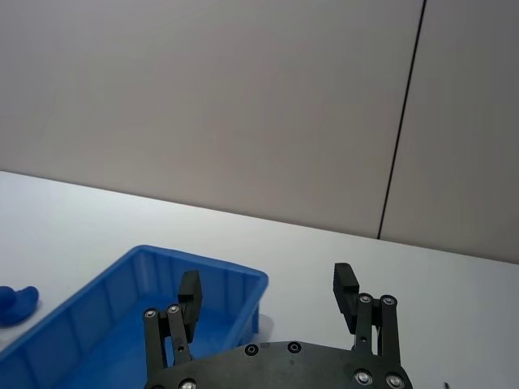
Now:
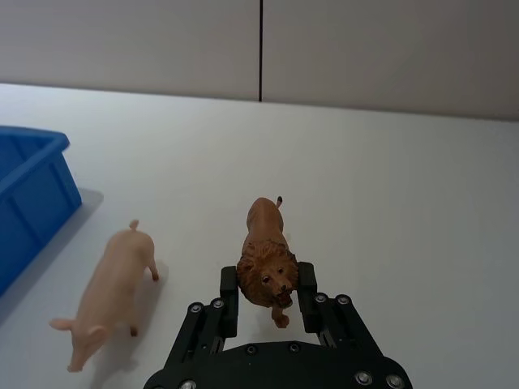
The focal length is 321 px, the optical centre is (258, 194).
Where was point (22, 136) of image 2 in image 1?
[232, 271]
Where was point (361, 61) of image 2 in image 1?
[480, 217]
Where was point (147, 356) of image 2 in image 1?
out of view
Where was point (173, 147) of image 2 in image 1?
[317, 279]
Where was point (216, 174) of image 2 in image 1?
hidden
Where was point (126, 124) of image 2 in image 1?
[271, 251]
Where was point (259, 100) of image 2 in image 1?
[378, 237]
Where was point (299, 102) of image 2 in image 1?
[417, 243]
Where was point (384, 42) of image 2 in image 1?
[505, 205]
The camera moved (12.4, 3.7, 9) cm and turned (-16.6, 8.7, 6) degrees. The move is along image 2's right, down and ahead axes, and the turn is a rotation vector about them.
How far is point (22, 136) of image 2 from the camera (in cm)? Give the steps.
In image 1: (232, 271)
Lens distortion: small
Without the rotation = (232, 271) rotated by (16.6, -8.7, -6) degrees = (186, 182)
Disparity in x = 186 - 22 = 164 px
Pixels from centre = 186 - 258 = -72 px
Depth = (focal length · move right - pixels from centre · move ahead) / disparity = (321 · 12.4 - (-72) · 9) / 164 = (3980.4 - (-648)) / 164 = 4628.4 / 164 = 28.2 cm
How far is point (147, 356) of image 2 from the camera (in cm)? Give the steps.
In image 1: out of view, so can't triangulate
Estimated depth ≈ 20.1 cm
